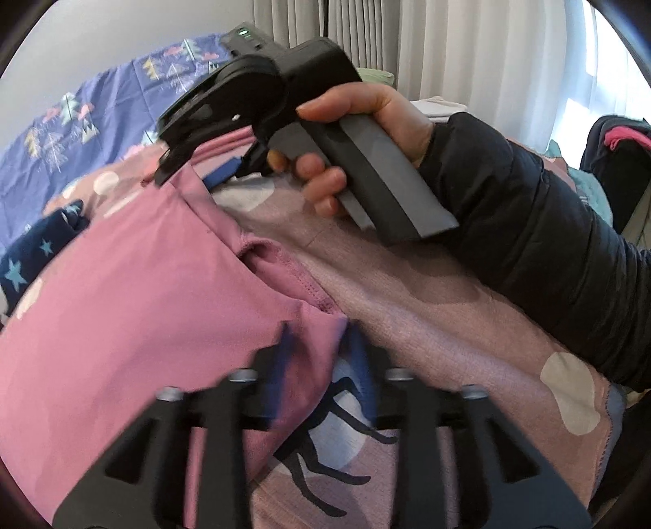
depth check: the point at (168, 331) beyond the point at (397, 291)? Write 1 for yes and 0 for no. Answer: 0
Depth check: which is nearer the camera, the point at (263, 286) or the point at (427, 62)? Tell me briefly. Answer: The closer one is the point at (263, 286).
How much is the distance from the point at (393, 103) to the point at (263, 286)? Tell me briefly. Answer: 12.7 cm or so.
